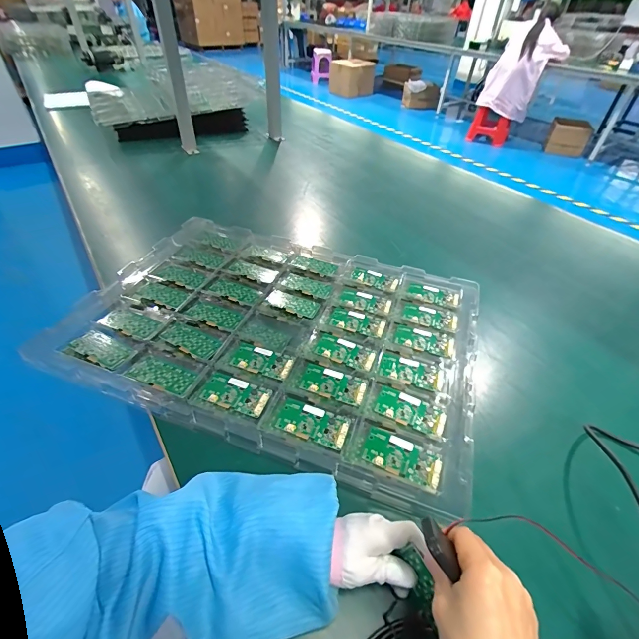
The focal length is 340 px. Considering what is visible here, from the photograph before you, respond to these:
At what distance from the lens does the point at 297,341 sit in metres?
0.579

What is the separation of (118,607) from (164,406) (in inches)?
8.55

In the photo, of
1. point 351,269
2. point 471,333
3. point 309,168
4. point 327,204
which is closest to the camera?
point 471,333

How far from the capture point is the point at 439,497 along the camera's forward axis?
39.6 centimetres

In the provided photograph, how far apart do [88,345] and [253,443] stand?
0.317m

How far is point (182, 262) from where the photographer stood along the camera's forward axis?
71.6 centimetres

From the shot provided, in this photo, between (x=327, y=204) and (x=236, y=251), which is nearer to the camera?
(x=236, y=251)

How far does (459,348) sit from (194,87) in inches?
69.89

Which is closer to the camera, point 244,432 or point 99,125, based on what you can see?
point 244,432

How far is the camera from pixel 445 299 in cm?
65.0

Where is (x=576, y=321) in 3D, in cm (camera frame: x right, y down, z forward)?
(49.9, 0.3, 66.8)

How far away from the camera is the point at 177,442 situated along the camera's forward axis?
471 millimetres

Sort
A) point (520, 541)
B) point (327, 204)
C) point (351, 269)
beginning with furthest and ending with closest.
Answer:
point (327, 204) > point (351, 269) > point (520, 541)

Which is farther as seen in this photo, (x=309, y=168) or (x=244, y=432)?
(x=309, y=168)

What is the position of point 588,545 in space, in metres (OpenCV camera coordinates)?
(0.303, 0.256, 0.389)

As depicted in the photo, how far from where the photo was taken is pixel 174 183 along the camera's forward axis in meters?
1.201

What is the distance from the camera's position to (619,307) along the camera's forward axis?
2.282 ft

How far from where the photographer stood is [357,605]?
34.4cm

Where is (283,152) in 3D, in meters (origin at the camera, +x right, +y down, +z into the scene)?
(-0.134, -0.622, 1.282)

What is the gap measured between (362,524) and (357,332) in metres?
0.312

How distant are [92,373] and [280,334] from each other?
0.930ft

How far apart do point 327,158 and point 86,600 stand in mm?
1267

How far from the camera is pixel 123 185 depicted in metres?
1.200
